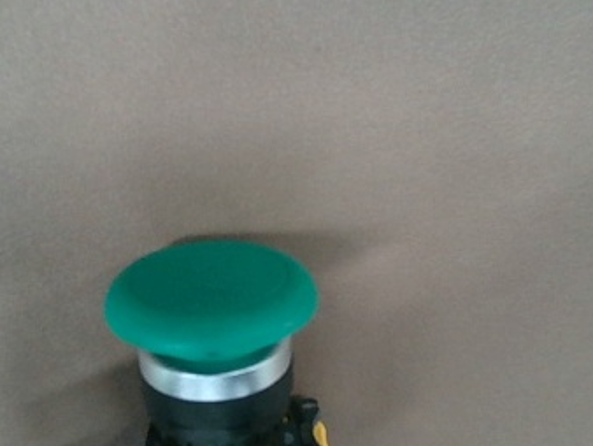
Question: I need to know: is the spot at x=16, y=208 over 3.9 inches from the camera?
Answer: Yes.

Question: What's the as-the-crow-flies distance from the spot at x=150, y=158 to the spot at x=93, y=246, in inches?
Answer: Straight line: 0.9 inches.

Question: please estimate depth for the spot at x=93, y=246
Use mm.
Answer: Depth: 137 millimetres.

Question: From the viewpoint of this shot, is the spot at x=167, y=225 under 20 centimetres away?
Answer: Yes.

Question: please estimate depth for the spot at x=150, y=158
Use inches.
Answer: About 5.2 inches.

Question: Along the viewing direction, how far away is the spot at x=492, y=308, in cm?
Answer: Estimated at 15.1 centimetres.

